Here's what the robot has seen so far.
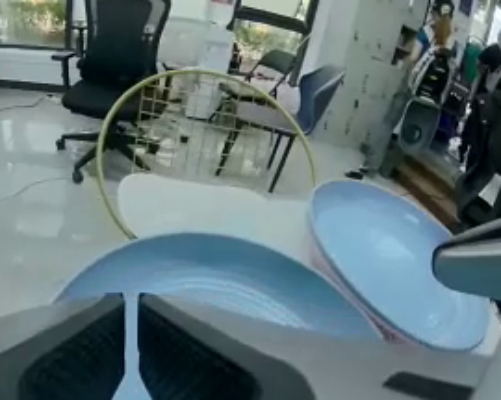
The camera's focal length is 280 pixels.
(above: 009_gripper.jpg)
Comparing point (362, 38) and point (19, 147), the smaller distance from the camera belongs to point (19, 147).
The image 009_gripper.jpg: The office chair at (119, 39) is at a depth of 1.30 metres.
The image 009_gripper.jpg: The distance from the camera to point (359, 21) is 2.35 metres.
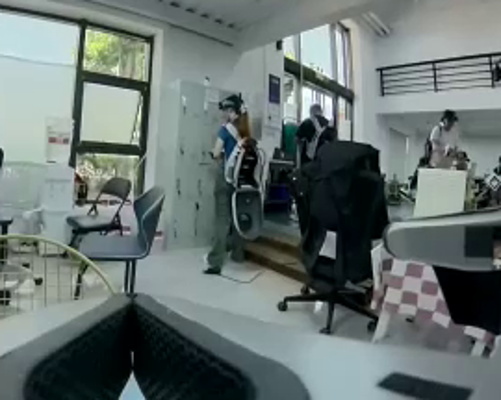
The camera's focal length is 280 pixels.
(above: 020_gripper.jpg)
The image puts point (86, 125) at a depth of 2.62 metres.
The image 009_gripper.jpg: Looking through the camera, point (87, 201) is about 1.16 metres away.
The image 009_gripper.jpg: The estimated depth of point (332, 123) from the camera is 2.86 metres.
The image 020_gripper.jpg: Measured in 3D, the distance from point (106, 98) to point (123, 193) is 1.40 metres.
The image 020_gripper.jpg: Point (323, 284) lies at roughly 1.86 metres from the camera.
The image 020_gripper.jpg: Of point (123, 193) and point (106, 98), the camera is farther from point (106, 98).
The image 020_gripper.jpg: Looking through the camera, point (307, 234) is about 1.95 metres away.
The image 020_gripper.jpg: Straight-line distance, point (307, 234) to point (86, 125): 2.45 metres.
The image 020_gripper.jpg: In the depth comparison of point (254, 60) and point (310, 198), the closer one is point (310, 198).
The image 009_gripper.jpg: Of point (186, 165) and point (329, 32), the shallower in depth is point (186, 165).
